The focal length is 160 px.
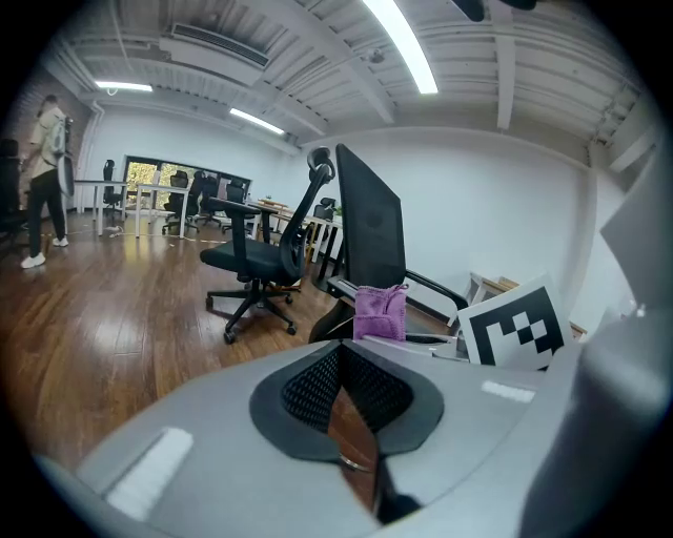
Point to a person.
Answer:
(45,178)

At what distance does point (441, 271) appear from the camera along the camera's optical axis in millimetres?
1866

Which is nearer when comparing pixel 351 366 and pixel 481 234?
pixel 351 366

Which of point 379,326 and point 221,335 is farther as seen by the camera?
point 221,335

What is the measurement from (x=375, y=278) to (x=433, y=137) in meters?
2.677

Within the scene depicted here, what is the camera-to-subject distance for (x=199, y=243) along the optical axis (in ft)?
6.302

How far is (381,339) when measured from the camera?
0.157 metres

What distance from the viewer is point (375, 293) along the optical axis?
0.205 m

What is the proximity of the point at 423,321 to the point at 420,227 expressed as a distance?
4.088 feet

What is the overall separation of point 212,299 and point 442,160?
302.6cm

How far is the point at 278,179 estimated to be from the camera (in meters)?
4.474

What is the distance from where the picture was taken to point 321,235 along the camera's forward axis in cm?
258.8

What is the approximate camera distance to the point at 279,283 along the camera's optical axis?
0.869 meters

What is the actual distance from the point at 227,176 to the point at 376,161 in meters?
3.791

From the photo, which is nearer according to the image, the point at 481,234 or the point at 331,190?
the point at 481,234

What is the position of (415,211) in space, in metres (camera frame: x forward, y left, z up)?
(2.062, -1.125, 0.754)

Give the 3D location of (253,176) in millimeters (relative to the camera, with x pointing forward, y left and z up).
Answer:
(3898, 2357, 2538)

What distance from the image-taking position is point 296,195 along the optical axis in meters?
3.880
